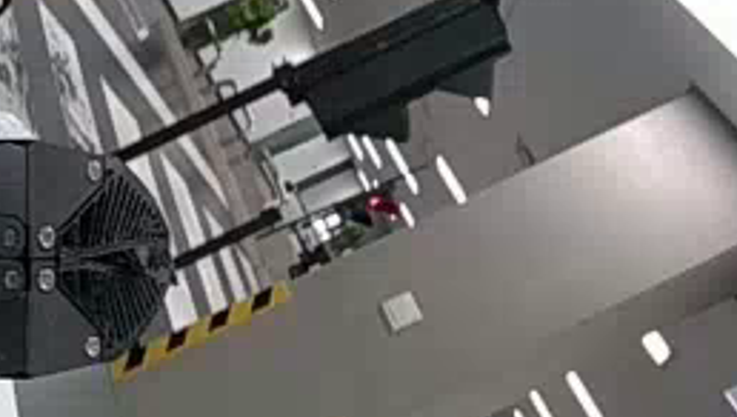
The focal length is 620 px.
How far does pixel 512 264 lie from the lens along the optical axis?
7.848ft

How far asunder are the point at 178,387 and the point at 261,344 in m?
0.363

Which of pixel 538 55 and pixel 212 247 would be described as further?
pixel 538 55

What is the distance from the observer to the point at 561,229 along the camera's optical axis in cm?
243.1

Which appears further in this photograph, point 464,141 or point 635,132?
point 464,141

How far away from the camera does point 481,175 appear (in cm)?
612.8

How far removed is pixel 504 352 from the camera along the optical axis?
7.292 ft

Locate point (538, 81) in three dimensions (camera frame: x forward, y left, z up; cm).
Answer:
(408.2, -109.5, 81.5)

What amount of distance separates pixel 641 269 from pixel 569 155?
56.9 cm

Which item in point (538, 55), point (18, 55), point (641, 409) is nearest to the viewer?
point (18, 55)

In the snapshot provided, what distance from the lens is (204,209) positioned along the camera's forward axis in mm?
5918

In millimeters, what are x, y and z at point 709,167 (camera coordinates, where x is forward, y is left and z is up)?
(2447, -1336, 160)

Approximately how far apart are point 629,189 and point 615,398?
11.268ft

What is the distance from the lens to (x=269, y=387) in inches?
90.90

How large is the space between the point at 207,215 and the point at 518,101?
10.017 feet

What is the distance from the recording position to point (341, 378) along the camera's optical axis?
227.9cm

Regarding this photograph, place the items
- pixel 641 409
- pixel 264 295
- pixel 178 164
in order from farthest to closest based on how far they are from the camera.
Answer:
1. pixel 178 164
2. pixel 641 409
3. pixel 264 295

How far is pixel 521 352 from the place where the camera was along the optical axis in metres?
2.214

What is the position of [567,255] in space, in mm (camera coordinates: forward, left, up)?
(2370, -757, -183)

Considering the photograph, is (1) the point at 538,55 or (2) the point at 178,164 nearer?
(1) the point at 538,55

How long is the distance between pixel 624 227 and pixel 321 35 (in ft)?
26.630

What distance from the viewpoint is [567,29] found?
349.5cm

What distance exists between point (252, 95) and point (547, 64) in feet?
7.922
